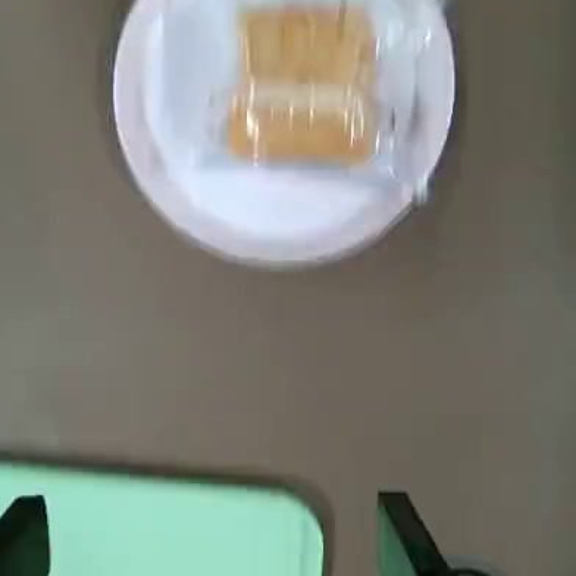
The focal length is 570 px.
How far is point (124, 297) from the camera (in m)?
0.347
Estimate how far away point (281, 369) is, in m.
0.347
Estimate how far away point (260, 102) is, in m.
0.314
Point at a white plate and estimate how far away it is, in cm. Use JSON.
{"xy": [254, 218], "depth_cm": 33.1}
